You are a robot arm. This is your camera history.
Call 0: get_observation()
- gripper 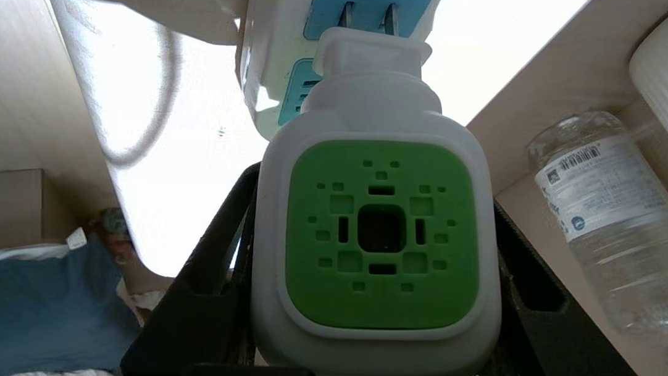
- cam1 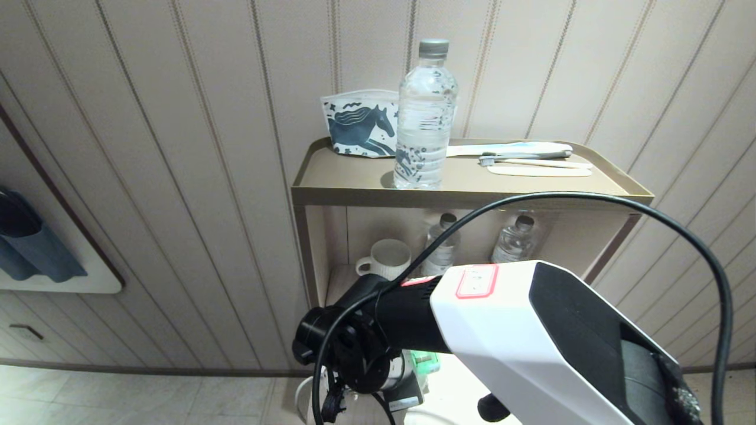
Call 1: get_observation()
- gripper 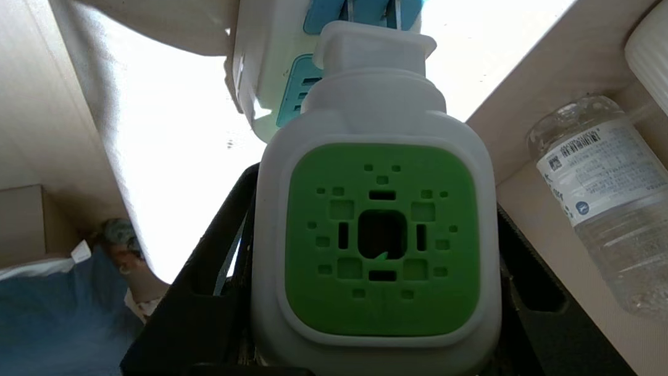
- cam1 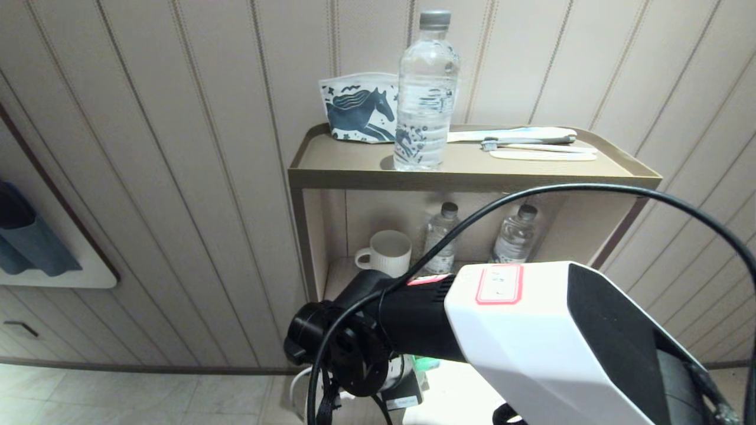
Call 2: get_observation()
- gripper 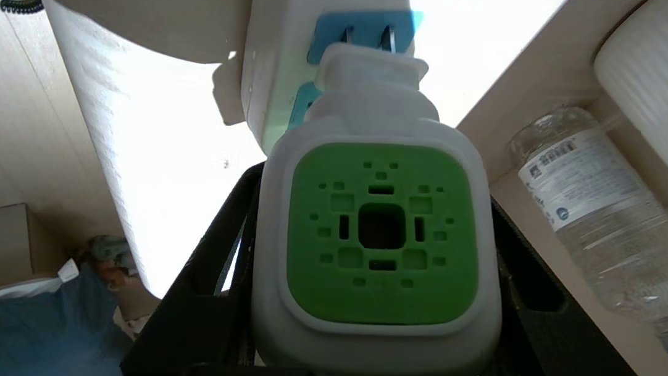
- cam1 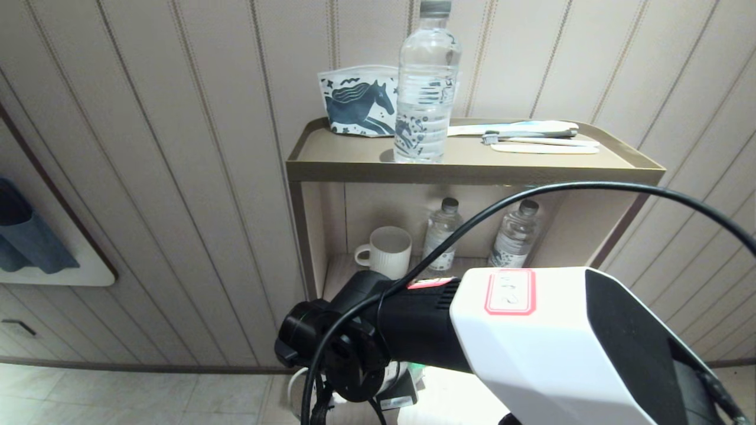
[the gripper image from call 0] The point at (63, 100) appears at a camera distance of 107.9 centimetres.
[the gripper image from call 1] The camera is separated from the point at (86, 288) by 113.7 centimetres.
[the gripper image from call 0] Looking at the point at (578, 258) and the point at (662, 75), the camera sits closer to the point at (662, 75).
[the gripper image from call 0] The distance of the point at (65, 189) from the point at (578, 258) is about 163.8 centimetres.
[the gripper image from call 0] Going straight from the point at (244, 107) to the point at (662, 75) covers 21.8 centimetres.
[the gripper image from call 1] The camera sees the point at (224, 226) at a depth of 9.1 centimetres.
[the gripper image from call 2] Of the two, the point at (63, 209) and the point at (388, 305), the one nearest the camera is the point at (388, 305).
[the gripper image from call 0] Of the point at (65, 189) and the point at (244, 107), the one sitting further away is the point at (65, 189).
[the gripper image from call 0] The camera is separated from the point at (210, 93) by 16.4 centimetres.
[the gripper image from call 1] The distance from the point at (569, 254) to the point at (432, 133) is 32.1 centimetres.
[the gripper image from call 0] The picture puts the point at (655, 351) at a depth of 26.2 centimetres.
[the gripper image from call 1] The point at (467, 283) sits 7.5 centimetres from the camera.
